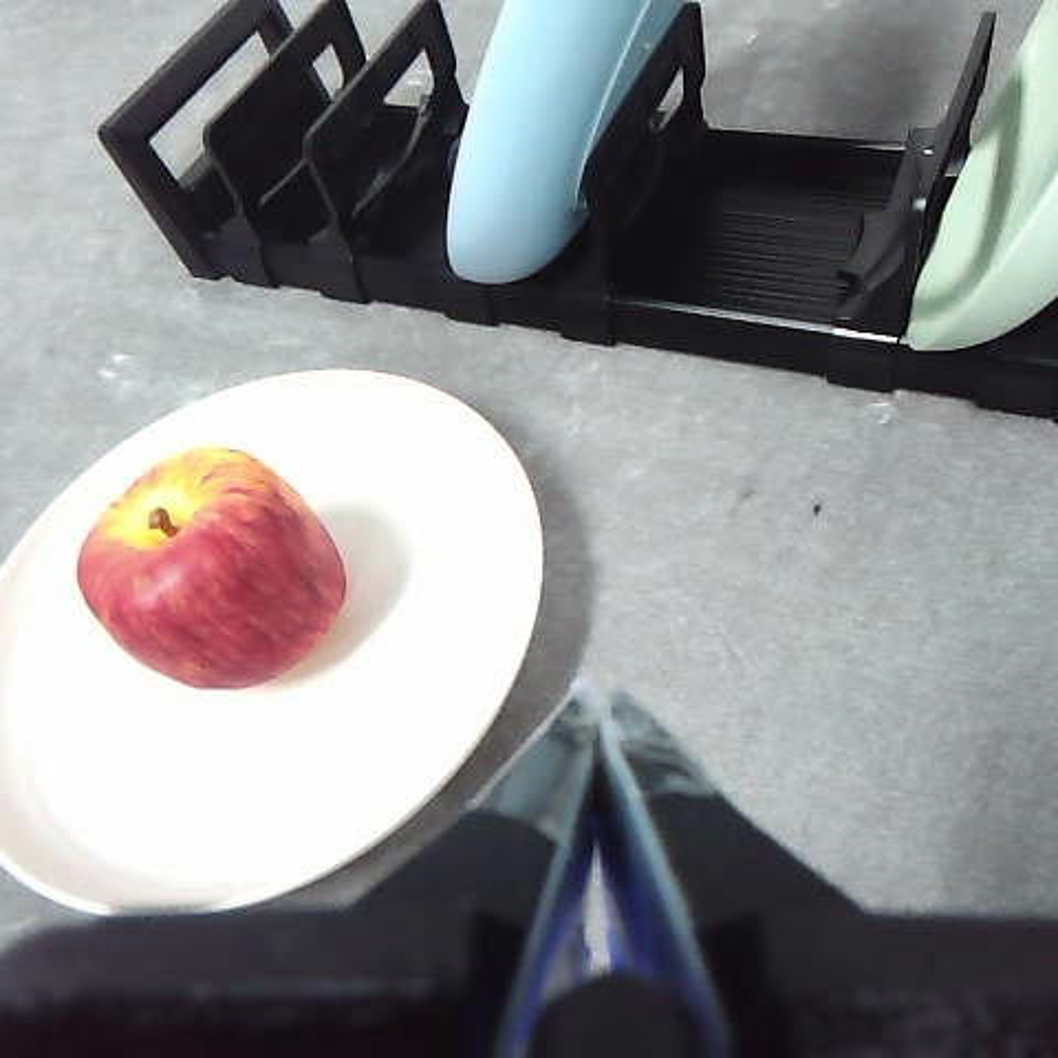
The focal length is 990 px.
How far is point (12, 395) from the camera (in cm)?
44.9
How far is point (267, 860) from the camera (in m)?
0.288
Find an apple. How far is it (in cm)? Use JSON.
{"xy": [212, 571], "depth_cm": 28.1}
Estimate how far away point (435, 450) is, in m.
0.353
